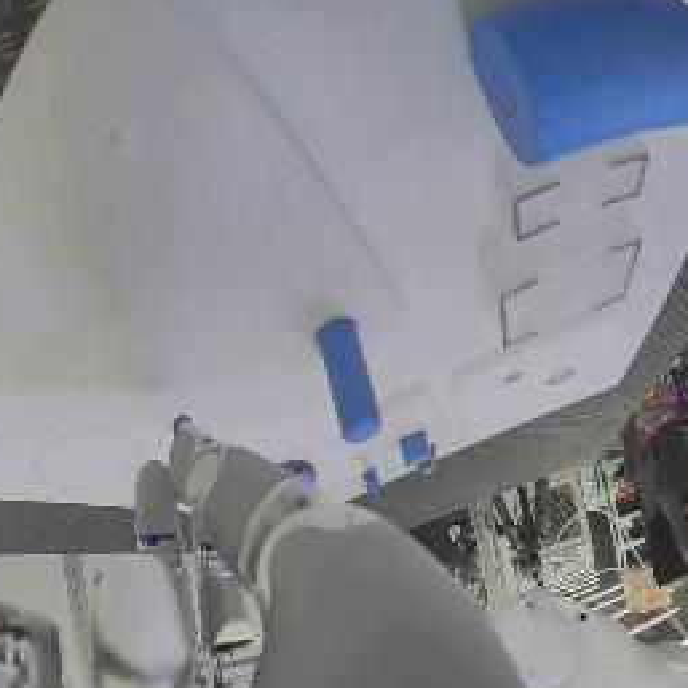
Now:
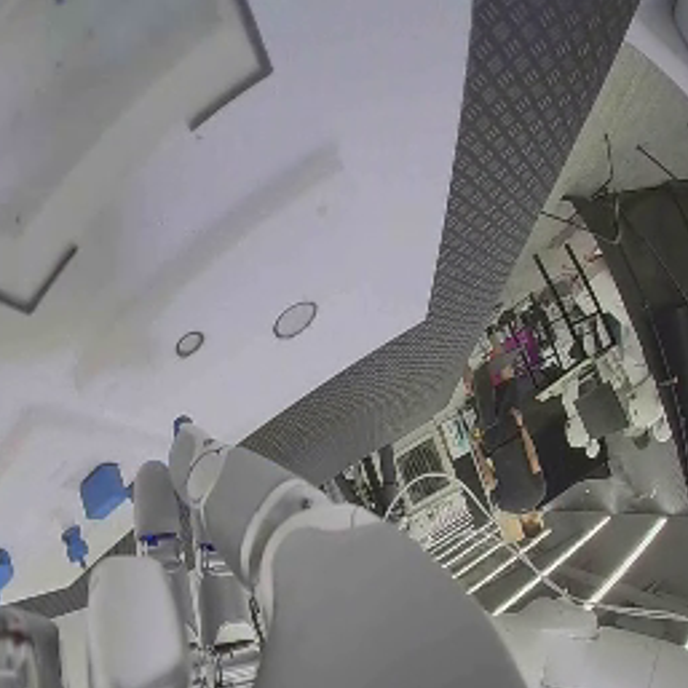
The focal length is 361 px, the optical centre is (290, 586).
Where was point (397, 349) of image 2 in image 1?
[594, 402]
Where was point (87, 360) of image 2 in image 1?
[472, 367]
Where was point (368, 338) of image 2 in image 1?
[584, 393]
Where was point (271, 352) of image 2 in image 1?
[539, 391]
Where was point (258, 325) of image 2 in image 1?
[544, 375]
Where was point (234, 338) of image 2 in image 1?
[531, 379]
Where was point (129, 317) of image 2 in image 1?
[504, 354]
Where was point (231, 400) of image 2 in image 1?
[502, 413]
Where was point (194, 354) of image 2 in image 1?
[511, 382]
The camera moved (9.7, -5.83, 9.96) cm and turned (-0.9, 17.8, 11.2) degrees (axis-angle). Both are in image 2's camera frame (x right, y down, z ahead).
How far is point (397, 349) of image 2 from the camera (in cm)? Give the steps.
Same point in image 1: (594, 402)
Lens distortion: too large to triangulate
Depth ≈ 25.4 cm
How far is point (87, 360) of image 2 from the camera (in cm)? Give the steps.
Same point in image 1: (472, 367)
Lens distortion: too large to triangulate
Depth ≈ 10.6 cm
